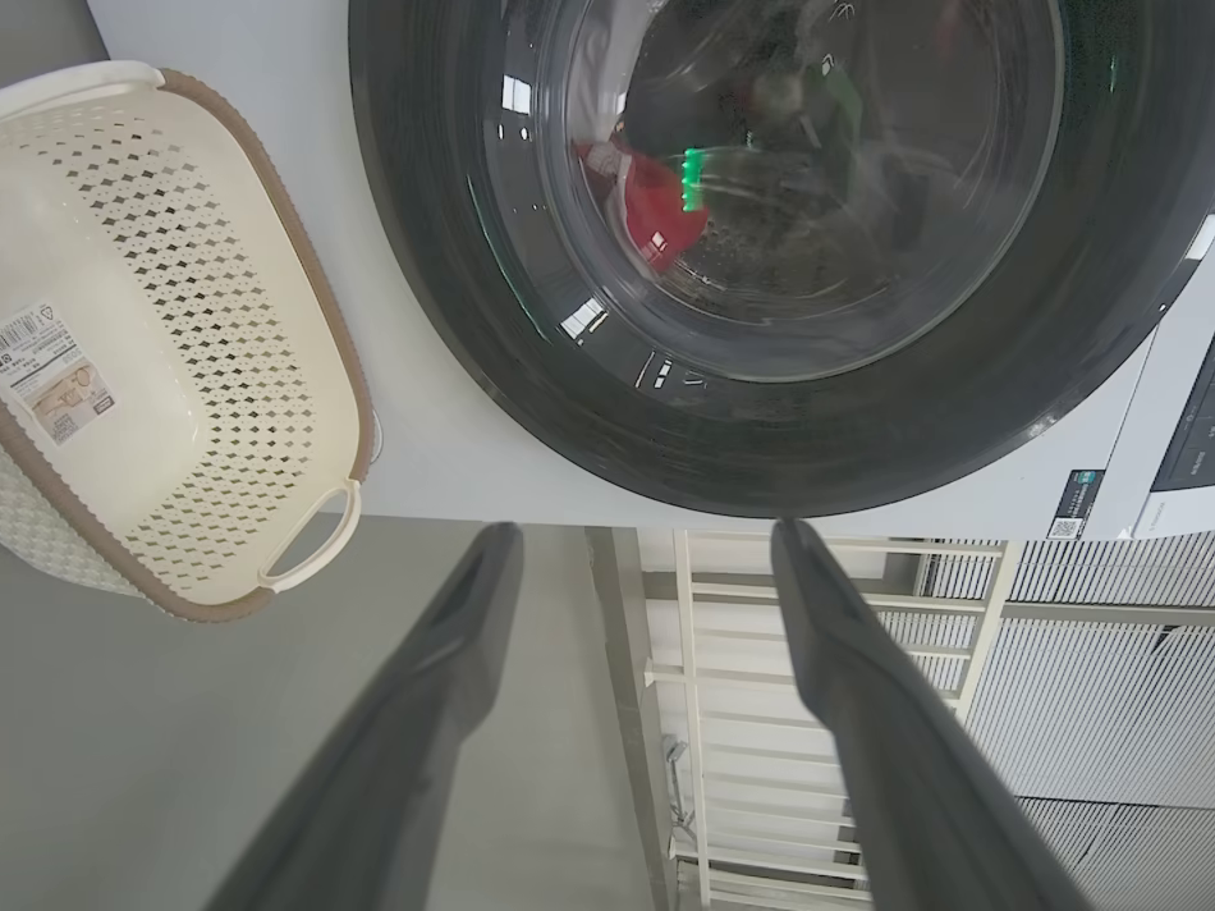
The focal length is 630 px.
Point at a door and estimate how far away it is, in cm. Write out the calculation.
Location: (443, 247)
Edges: (397, 253), (1183, 253)
Size in the image = 1183 - 397 = 786 px
Physical size ~ 43.6 cm
Distance from the camera = focal length * physical size / size in the image = 630 * 43.6 / 786 = 34.9 cm
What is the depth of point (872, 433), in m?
0.421
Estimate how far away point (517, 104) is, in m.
0.371
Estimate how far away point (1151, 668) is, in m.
1.722
